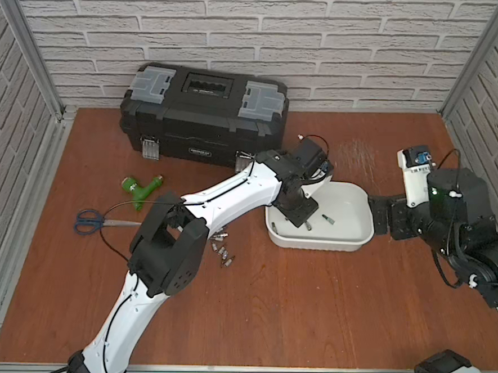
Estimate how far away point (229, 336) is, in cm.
83.1
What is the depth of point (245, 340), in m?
0.828
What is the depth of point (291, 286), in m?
0.893
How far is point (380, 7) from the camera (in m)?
1.006
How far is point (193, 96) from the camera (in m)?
1.021
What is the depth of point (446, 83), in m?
1.185
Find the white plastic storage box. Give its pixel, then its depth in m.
(343, 220), 0.984 m
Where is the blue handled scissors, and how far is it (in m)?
(88, 221), 0.987 m
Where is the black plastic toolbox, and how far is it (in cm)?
(171, 113), 98.2 cm
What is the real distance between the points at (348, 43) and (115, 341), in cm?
88.5
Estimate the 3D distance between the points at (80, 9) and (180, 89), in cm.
31.7
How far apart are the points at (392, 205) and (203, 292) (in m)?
0.457
